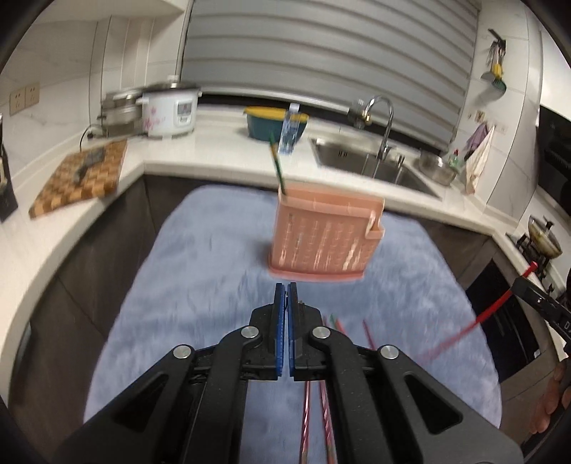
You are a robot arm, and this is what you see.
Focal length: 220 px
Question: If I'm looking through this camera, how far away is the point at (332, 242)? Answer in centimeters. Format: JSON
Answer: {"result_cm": 33.7}

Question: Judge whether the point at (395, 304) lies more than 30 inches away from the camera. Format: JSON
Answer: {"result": false}

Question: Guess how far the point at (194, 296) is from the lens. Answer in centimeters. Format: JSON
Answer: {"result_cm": 30.8}

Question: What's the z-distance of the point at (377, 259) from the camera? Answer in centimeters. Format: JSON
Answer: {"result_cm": 44.8}

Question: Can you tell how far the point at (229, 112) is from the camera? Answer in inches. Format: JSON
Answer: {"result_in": 39.1}

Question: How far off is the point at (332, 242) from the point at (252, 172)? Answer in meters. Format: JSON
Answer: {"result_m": 0.352}

